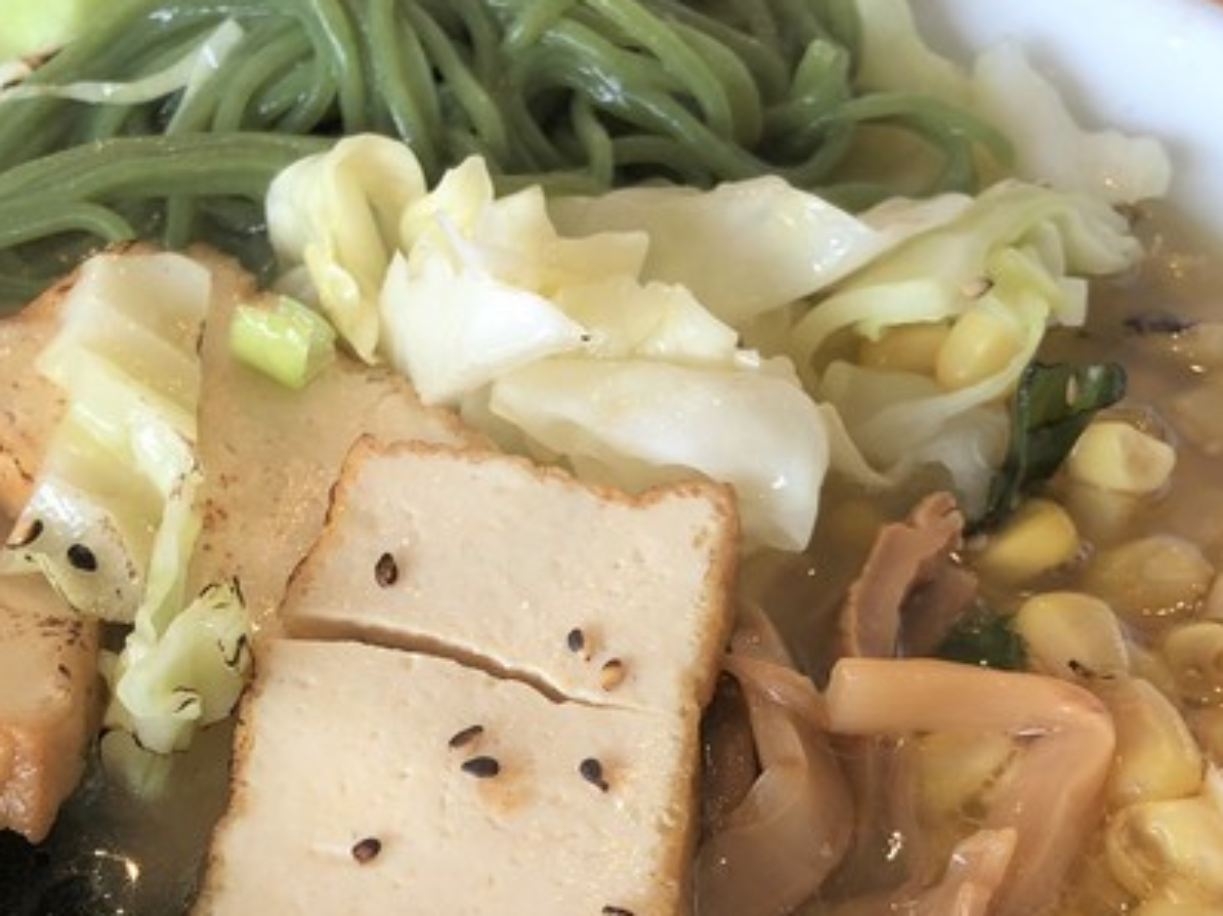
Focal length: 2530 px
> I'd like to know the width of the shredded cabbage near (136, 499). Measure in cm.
1.6
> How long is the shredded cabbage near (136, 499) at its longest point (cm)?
4.5
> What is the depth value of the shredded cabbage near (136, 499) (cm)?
21.9
